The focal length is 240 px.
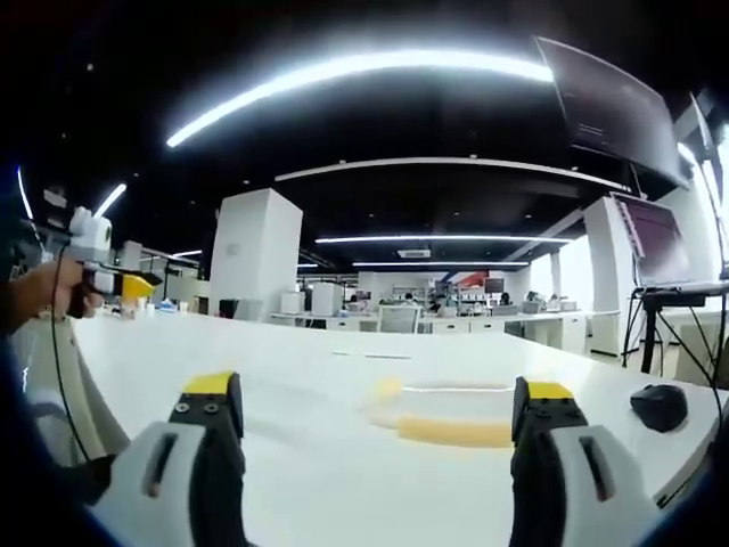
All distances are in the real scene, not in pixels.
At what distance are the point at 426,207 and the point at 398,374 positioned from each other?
384.9 centimetres

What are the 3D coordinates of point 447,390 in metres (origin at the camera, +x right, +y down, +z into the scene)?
(0.110, 0.179, 0.338)

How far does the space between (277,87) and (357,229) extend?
11.791 feet

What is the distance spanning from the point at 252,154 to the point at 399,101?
191.6 cm

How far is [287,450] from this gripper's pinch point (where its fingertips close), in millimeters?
139

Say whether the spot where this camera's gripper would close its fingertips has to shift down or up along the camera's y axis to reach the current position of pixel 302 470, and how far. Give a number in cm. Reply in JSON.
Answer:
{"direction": "down", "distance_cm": 9.7}

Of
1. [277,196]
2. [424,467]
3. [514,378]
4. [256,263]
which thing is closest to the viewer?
[424,467]

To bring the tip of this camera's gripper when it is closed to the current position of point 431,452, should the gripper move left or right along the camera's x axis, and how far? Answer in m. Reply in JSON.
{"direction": "right", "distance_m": 0.037}

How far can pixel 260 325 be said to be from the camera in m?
1.25

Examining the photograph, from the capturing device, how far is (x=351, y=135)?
2.34 m

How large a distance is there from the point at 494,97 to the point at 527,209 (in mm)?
2575

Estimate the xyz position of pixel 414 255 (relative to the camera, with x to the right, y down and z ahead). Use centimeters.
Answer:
(79.2, -45.0, 516.5)

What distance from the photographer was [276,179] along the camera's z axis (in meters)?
3.07

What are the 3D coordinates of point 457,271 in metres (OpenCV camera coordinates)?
(1.799, -0.109, 5.225)

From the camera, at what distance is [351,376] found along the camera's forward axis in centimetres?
42.6

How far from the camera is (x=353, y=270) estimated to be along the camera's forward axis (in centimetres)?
547.0

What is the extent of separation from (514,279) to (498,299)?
2.439 ft

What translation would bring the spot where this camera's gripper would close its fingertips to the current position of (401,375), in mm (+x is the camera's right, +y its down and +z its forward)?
(36, 139, 316)

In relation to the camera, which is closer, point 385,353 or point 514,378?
point 514,378

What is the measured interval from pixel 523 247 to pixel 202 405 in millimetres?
6018

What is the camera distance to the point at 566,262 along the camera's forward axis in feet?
15.21

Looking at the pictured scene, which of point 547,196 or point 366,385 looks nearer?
point 366,385

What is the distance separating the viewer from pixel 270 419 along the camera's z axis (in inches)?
8.48

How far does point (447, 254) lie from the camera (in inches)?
202.34

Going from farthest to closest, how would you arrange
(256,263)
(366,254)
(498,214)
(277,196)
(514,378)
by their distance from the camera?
(366,254) > (498,214) > (277,196) > (256,263) > (514,378)

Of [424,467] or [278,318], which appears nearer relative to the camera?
[424,467]

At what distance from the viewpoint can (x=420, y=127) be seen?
2.18m
